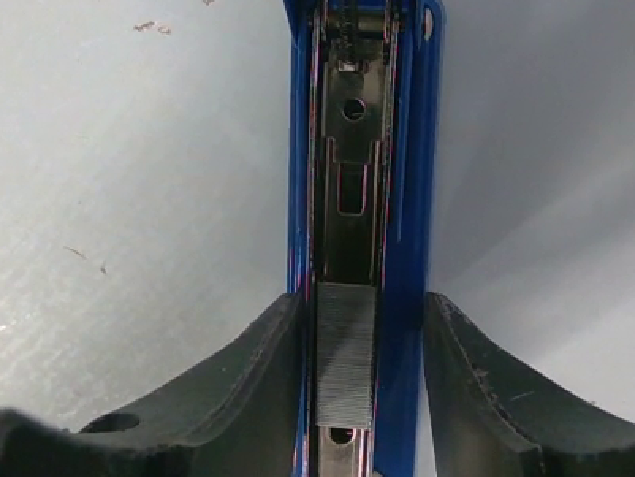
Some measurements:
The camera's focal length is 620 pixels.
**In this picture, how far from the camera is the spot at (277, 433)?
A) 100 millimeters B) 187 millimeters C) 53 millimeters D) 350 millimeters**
A

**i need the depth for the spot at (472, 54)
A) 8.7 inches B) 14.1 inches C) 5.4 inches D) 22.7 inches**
C

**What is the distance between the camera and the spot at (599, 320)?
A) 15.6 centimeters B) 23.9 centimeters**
A

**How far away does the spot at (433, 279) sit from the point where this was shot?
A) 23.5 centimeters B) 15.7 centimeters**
B

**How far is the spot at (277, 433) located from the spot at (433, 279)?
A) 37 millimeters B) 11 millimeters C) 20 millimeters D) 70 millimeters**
D

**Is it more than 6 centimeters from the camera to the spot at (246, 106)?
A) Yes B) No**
A

